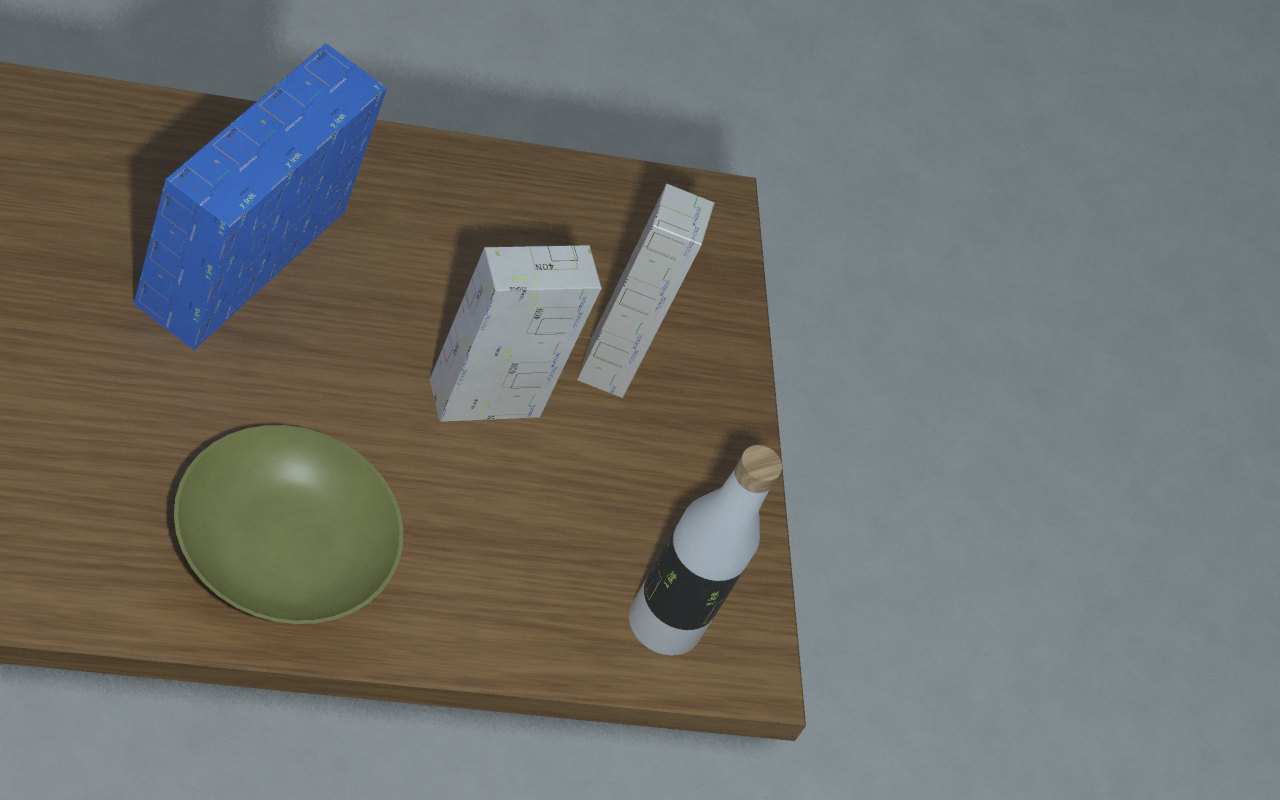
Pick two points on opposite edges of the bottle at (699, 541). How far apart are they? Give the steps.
Real size ≈ 5.8 cm
Opposite edges: (676, 527), (743, 569)
Apparent size = √((743 − 676)² + (569 − 527)²) = 79 px
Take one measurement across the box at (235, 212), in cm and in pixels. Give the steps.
Real size ≈ 25.7 cm
Opposite edges: (135, 305), (378, 82)
Apparent size = √((378 − 135)² + (305 − 82)²) = 330 px
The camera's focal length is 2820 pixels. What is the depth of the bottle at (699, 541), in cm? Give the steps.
Distance from the camera = focal length × real size / apparent size = 2820 × 5.8 / 79 = 207.0 cm
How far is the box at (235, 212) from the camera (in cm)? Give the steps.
Distance from the camera = focal length × real size / apparent size = 2820 × 25.7 / 330 = 219.6 cm
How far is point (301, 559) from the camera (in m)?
2.12
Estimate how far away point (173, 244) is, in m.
2.12
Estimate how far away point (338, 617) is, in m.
2.06
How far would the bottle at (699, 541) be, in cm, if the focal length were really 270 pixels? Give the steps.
Distance from the camera = focal length × real size / apparent size = 270 × 5.8 / 79 = 19.8 cm
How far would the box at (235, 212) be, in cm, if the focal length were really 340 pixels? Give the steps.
Distance from the camera = focal length × real size / apparent size = 340 × 25.7 / 330 = 26.5 cm
